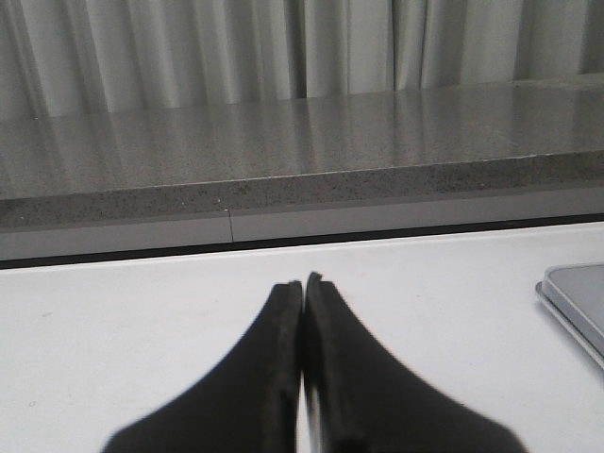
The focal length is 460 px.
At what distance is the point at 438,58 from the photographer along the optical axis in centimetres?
112.6

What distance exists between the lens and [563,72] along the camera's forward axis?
1.15m

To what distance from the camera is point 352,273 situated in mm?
520

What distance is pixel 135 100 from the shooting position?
3.838ft

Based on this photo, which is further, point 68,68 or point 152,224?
point 68,68

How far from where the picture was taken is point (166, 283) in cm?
53.3

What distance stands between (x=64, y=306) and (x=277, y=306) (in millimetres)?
477

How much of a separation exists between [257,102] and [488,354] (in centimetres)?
89.0

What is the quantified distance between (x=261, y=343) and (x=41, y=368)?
0.41m

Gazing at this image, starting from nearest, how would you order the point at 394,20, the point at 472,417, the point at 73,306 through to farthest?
the point at 472,417, the point at 73,306, the point at 394,20

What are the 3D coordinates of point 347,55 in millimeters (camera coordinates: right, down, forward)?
(109, -364, 1124)

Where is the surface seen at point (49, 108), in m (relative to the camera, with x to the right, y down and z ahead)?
(-0.626, -0.241, 1.154)

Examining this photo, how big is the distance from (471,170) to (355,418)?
533 millimetres

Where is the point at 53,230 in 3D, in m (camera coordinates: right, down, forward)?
(-0.314, 0.032, 0.588)

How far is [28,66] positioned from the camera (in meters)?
1.11

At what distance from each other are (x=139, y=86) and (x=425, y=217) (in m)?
0.85

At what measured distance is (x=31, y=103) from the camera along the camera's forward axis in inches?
45.42

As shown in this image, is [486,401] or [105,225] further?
[105,225]

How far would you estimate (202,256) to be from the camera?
0.59 meters

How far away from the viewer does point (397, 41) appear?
3.639 feet

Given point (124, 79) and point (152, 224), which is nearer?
point (152, 224)

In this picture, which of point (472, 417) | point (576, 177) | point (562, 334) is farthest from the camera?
point (576, 177)

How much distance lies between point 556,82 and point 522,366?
0.87 m
